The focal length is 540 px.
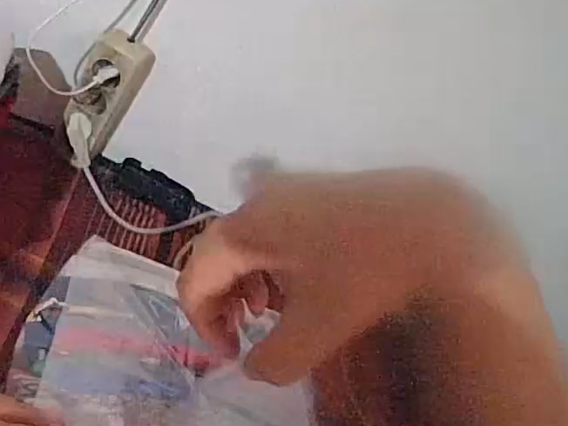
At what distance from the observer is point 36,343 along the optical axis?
23.4cm

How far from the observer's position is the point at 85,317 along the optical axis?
0.824ft

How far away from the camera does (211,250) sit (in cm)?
22.0

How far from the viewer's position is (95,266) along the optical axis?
28.3 centimetres

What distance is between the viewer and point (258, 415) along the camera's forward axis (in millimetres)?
275

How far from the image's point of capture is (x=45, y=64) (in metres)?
0.61

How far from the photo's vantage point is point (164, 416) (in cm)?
23.9

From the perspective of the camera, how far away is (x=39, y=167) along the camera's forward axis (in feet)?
2.08

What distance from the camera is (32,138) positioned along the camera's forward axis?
25.65 inches
